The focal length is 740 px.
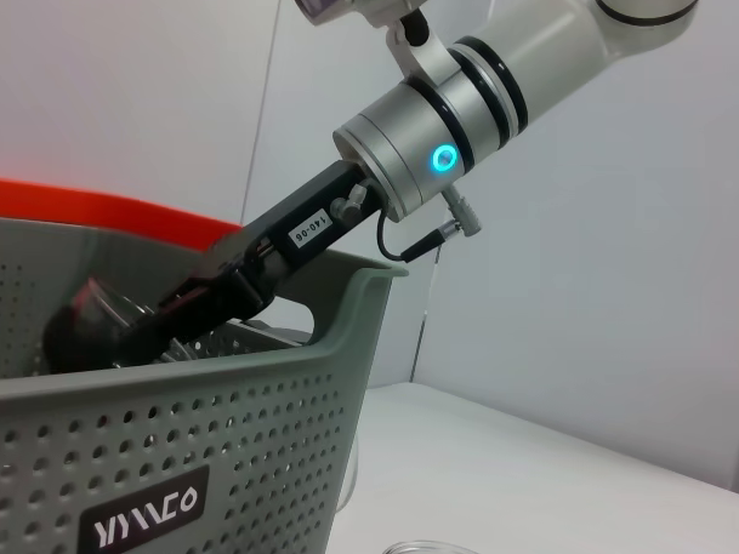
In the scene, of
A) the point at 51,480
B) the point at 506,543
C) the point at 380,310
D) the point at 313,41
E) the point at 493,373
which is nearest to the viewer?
the point at 51,480

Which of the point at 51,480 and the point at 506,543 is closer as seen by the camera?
the point at 51,480

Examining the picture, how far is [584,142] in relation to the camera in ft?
2.917

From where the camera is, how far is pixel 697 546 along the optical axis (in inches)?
24.27

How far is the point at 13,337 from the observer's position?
1.570ft

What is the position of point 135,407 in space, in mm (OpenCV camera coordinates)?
(-77, 43, 245)

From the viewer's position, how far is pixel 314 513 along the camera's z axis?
1.229 ft

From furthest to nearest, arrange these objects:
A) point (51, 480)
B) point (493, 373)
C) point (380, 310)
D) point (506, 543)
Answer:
point (493, 373), point (506, 543), point (380, 310), point (51, 480)

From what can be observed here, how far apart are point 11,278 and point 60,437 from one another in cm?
28.2

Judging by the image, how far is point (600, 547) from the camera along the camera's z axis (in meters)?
0.578

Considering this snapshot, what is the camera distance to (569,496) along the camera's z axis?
2.209 feet

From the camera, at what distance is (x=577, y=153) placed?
0.894 metres

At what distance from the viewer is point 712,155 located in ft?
2.695

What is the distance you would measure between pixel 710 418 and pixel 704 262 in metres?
0.172

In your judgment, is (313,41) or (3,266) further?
(313,41)

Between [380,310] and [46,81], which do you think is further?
[46,81]

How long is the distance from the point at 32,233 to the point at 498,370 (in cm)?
61.5

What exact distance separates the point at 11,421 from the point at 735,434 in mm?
787

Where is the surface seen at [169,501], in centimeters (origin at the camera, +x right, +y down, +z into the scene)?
(-7.3, 8.2, 27.0)

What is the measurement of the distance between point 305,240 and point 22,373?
0.234 m

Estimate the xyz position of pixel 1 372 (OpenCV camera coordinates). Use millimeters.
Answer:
(-236, 62, 477)

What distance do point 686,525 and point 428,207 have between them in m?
0.457

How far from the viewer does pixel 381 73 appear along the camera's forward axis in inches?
30.37
